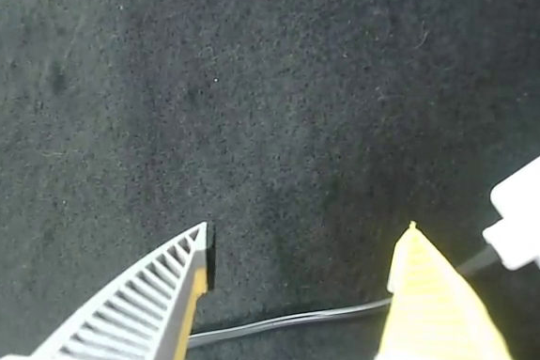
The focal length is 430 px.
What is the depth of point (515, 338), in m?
0.124
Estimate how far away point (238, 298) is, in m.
0.148
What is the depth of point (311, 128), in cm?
14.2
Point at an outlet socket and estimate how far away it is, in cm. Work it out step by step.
Position in the image: (521, 215)
Edge pixels: (512, 175), (512, 269)
Apparent span = 269 - 175 = 94 px
Actual span ~ 2.5 cm
Depth = focal length * actual span / apparent span = 430 * 2.5 / 94 = 11.4 cm
